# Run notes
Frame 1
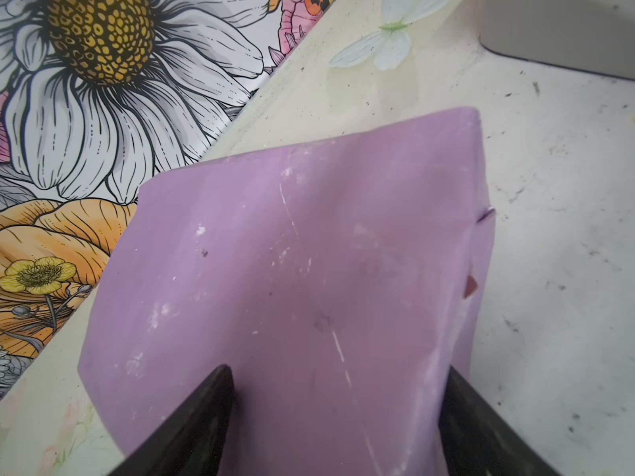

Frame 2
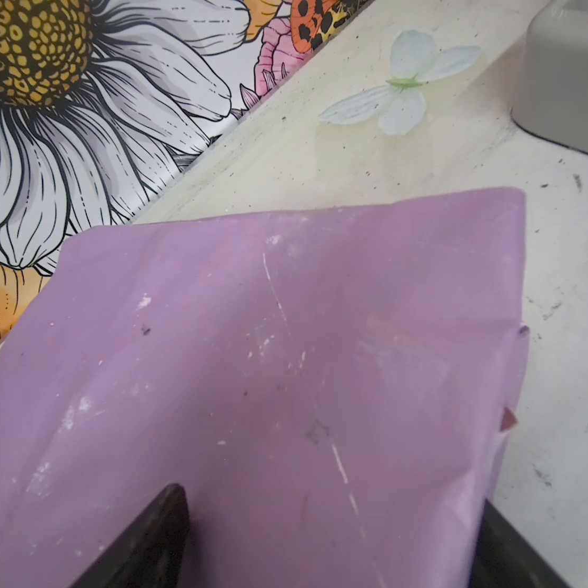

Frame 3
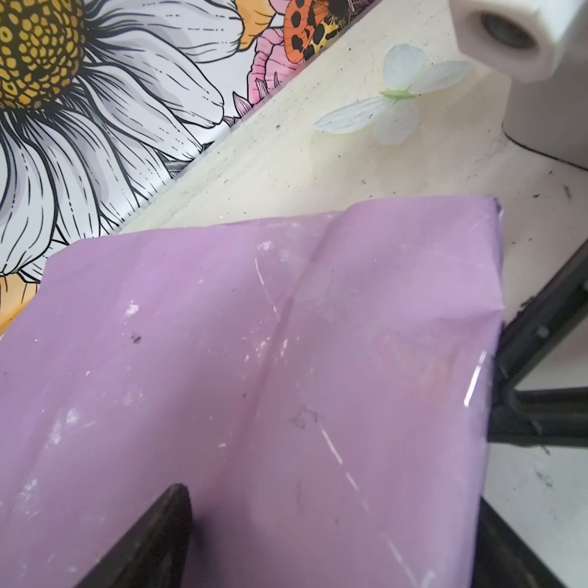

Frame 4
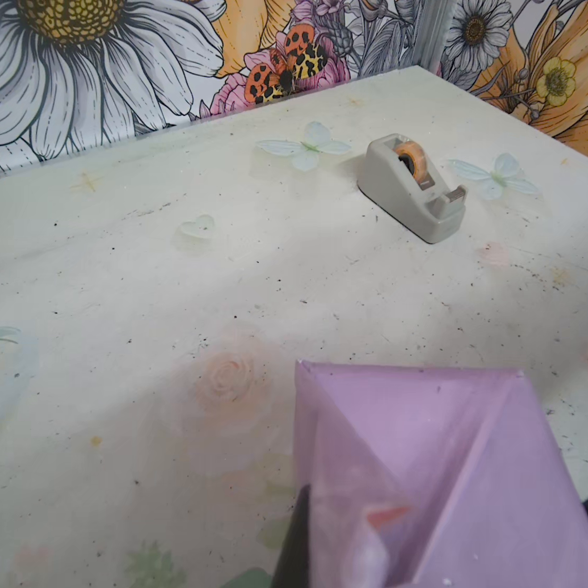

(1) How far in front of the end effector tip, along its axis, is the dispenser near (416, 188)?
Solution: That'd be 308 mm.
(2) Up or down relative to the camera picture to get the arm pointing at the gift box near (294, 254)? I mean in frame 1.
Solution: Move up in the image.
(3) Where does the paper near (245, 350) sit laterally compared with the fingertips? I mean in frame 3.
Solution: Maybe 23 mm to the left.
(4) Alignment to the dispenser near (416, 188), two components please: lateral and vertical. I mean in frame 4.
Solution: 101 mm to the right and 24 mm up to line up with the dispenser near (416, 188).
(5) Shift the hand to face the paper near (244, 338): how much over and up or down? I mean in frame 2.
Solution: Translate 24 mm to the left and 27 mm up.
